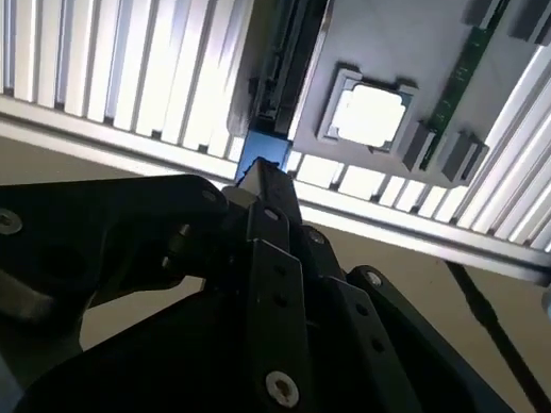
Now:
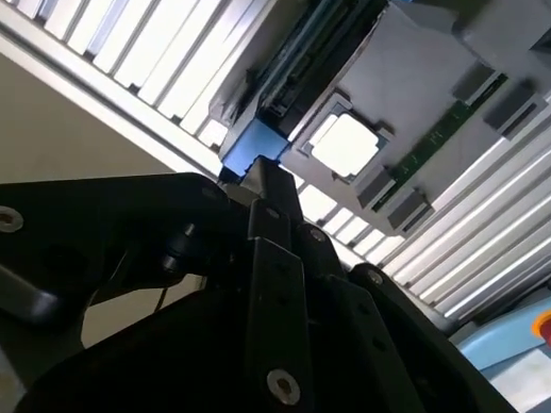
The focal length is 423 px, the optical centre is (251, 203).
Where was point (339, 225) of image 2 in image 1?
[395, 194]
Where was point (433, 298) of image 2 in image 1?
[525, 236]
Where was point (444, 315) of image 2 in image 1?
[544, 251]
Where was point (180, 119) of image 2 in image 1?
[206, 147]
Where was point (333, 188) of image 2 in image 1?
[375, 161]
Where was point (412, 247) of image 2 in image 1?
[482, 190]
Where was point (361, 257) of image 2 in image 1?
[429, 218]
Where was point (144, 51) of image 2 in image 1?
[153, 99]
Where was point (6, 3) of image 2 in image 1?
[28, 103]
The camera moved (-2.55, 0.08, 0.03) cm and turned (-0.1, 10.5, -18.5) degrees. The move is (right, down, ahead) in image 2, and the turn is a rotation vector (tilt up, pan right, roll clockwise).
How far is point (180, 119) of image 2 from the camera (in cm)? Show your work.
Match in image 1: (206, 147)
Lens distortion: small
With the camera's turn undone = (206, 147) rotated by (0.1, -10.5, 18.5) degrees = (148, 120)
Disparity in x = 148 - 180 = -32 px
Pixels from centre = 148 - 251 = -103 px
Depth = (focal length * move right - pixels from centre * move ahead) / disparity = (423 * (-2.55) - (-103) * 0.03) / (-32) = (-1078.65 - (-3.09)) / (-32) = -1075.56 / (-32) = 33.6 cm
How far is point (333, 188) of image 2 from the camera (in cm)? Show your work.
Match in image 1: (375, 161)
Lens distortion: small
With the camera's turn undone = (375, 161) rotated by (0.1, -10.5, 18.5) degrees = (302, 190)
Disparity in x = 302 - 333 = -31 px
Pixels from centre = 302 - 251 = 51 px
Depth = (focal length * move right - pixels from centre * move ahead) / disparity = (423 * (-2.55) - 51 * 0.03) / (-31) = (-1078.65 - 1.53) / (-31) = -1080.18 / (-31) = 34.8 cm
